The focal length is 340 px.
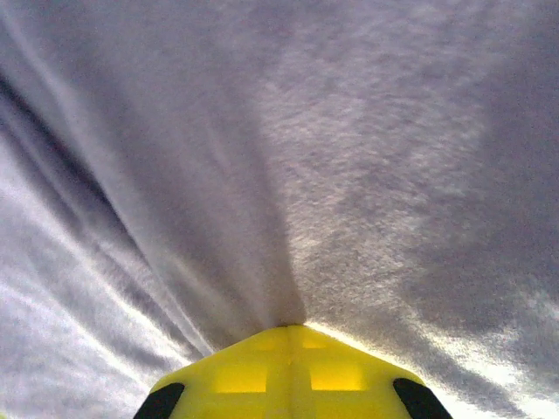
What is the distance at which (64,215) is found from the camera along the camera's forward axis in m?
0.085

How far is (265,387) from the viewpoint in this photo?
6.3 centimetres

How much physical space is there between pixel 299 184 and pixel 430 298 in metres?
0.041

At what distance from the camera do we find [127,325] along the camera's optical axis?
0.106m

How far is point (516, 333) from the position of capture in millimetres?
78

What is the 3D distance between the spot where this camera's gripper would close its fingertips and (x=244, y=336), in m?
0.013

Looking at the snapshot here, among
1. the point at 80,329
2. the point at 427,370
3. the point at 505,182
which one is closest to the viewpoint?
the point at 505,182

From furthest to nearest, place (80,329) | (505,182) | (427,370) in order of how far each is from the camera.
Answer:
1. (80,329)
2. (427,370)
3. (505,182)

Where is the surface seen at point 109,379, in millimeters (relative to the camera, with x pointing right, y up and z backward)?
(-65, -64, -126)

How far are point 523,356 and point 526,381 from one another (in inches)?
0.40

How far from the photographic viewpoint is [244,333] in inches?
3.84

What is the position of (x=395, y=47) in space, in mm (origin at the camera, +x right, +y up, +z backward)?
(18, 26, -53)

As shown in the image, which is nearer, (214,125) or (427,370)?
(214,125)

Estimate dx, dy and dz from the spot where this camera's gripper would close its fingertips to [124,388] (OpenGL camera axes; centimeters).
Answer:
(-6.2, -3.2, -3.5)

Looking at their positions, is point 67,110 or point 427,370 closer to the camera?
point 67,110

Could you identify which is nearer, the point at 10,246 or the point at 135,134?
the point at 135,134

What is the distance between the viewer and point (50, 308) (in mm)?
108

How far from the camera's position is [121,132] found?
0.230 ft

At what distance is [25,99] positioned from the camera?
0.069 m

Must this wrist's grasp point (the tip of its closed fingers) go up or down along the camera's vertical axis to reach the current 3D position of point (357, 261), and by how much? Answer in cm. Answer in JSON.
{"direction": "up", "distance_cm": 2.5}

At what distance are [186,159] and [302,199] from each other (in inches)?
1.01

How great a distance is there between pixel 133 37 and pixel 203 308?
0.068 m

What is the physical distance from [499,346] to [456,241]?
0.111ft

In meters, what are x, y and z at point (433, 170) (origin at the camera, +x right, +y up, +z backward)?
(0.028, 0.007, -0.062)

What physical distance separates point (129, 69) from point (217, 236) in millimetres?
39

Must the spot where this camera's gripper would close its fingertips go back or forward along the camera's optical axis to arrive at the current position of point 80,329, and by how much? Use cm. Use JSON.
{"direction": "forward", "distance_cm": 1.9}

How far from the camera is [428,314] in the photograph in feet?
0.264
